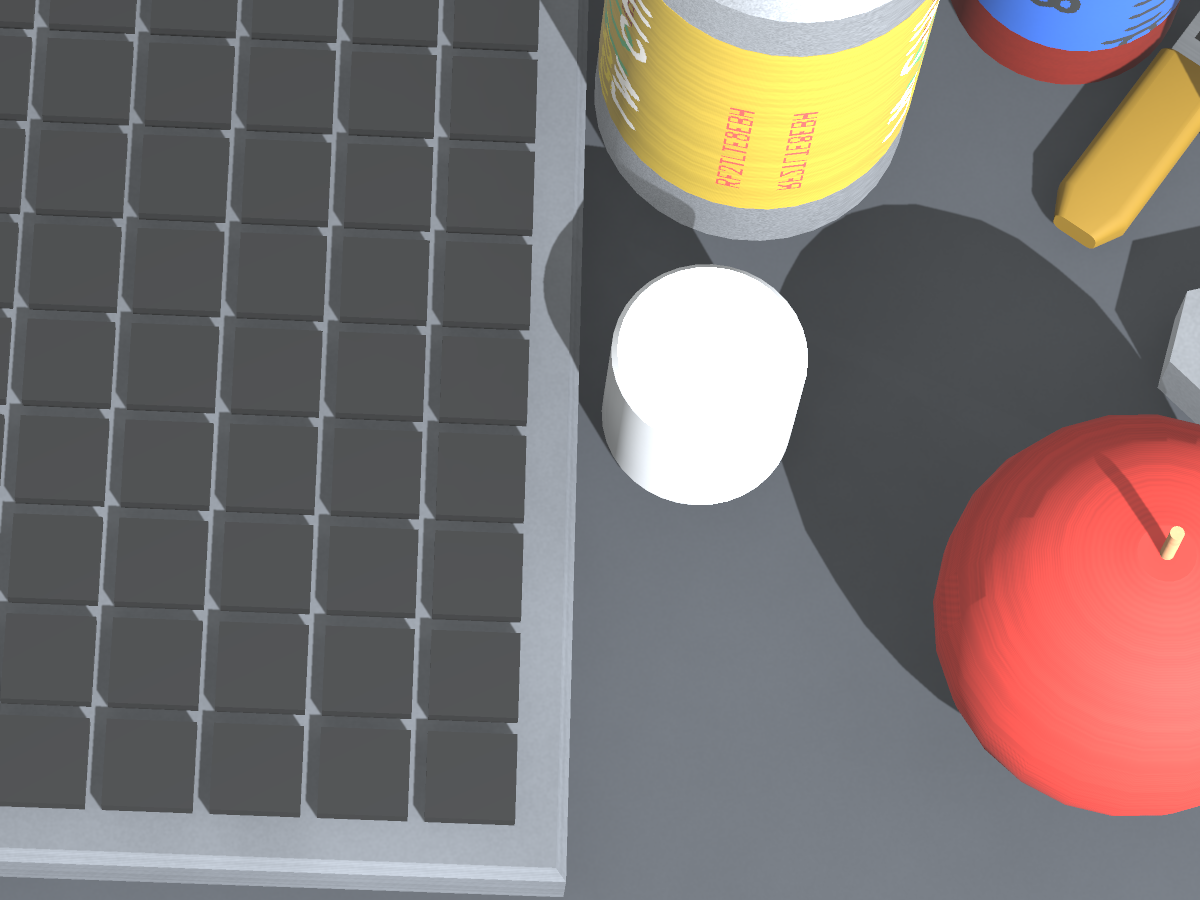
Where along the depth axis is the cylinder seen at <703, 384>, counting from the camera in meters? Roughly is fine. around 0.83 meters
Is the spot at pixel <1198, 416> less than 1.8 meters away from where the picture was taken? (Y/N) Y
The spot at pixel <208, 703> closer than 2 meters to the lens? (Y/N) Y
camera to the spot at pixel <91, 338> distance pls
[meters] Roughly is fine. around 0.84 meters
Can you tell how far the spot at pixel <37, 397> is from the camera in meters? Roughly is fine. around 0.84 meters
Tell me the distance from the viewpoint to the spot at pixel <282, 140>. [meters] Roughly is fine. around 0.86 meters
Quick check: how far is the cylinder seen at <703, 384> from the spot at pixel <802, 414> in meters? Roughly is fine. around 0.04 meters
